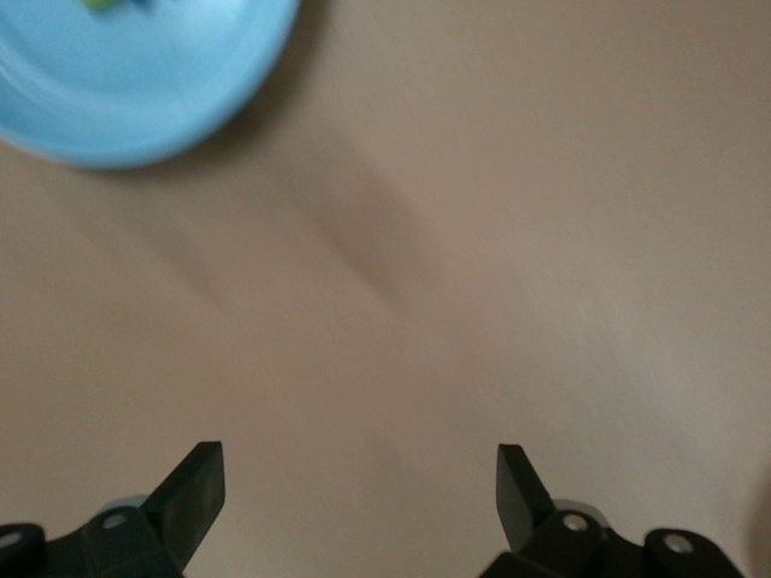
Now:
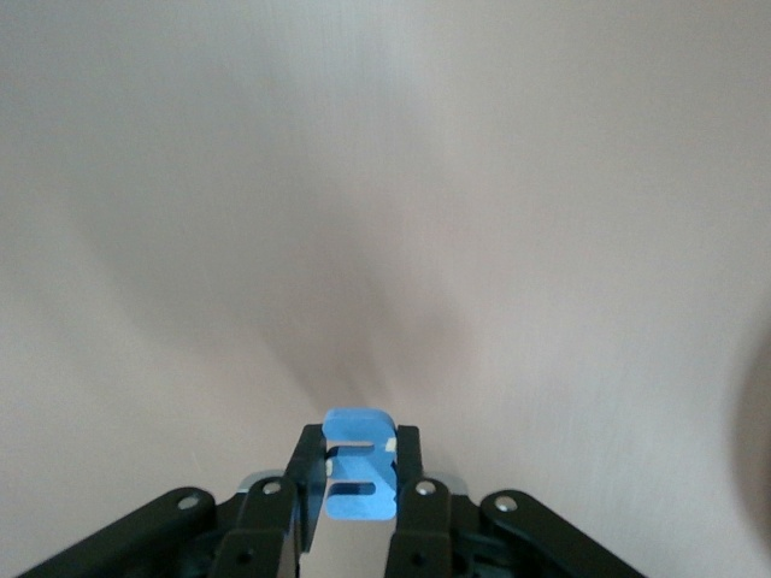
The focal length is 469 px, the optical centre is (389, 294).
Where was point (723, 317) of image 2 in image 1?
[734, 491]
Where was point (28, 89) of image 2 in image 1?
[201, 405]
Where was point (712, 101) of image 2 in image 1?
[718, 358]
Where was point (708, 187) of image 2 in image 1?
[719, 412]
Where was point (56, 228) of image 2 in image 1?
[240, 492]
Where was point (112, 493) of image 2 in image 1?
out of view
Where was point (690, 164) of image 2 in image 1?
[705, 399]
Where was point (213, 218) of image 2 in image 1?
[359, 473]
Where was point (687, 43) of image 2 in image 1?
[697, 322]
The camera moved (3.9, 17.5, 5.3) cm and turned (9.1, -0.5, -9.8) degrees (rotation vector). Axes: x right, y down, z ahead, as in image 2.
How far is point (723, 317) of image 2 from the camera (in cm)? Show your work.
Match in image 1: (734, 491)
Lens distortion: small
With the camera's turn undone = (734, 491) rotated by (-9.1, 0.5, 9.8) degrees = (725, 652)
Parallax in y = 652 - 317 = 335 px
Pixels from centre = 652 - 294 = 358 px
Depth = (focal length * move down - pixels from centre * move ahead) / parallax = (469 * 17.5 - 358 * 5.3) / 335 = (8207.5 - 1897.4) / 335 = 6310.1 / 335 = 18.8 cm
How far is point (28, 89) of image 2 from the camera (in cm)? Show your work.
Match in image 1: (201, 405)
Lens distortion: small
With the camera's turn undone = (201, 405) rotated by (-9.1, 0.5, 9.8) degrees = (174, 451)
Parallax in y = 451 - 89 = 362 px
Pixels from centre = 451 - 294 = 157 px
Depth = (focal length * move down - pixels from centre * move ahead) / parallax = (469 * 17.5 - 157 * 5.3) / 362 = (8207.5 - 832.1) / 362 = 7375.4 / 362 = 20.4 cm
